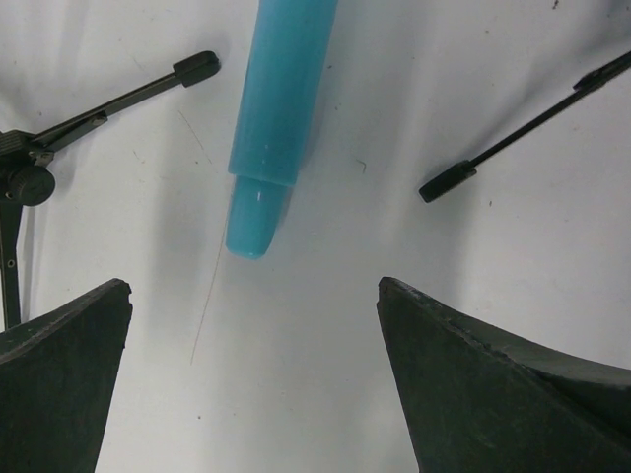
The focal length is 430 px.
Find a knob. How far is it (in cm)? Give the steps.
Position in the image: (32, 184)
Edge pixels: (27, 166), (36, 204)
Span in pixels = √((36 - 27)² + (204 - 166)²) = 39 px
Actual span ≈ 2.0 cm
Depth = focal length × actual span / span in pixels = 430 × 2.0 / 39 = 22.1 cm
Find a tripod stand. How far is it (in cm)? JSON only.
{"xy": [6, 158], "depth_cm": 21.7}
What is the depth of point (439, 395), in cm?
10.1
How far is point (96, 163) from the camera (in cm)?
24.2
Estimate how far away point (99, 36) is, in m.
0.240
